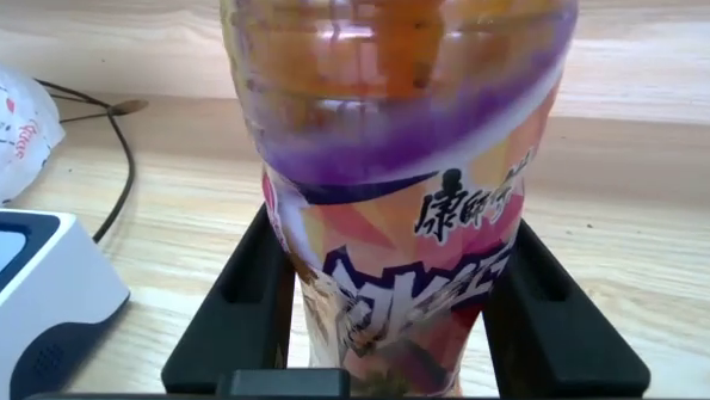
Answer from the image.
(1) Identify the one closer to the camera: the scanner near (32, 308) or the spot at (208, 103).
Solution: The scanner near (32, 308)
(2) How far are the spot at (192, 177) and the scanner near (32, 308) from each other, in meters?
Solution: 0.176 meters
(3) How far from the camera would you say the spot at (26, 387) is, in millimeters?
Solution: 168 millimeters
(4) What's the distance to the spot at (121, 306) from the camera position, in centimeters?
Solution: 22.4 centimeters
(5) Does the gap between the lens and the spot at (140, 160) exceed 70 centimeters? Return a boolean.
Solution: False
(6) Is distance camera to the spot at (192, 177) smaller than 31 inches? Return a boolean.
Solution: True
